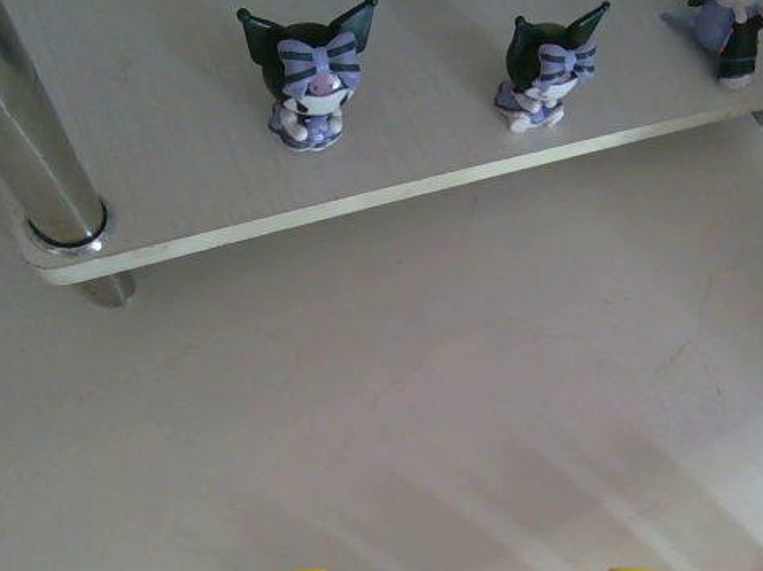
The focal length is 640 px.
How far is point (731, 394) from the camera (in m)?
0.390
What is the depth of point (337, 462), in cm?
31.2
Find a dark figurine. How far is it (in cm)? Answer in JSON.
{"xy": [308, 65], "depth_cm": 23.5}
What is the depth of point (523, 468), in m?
0.338
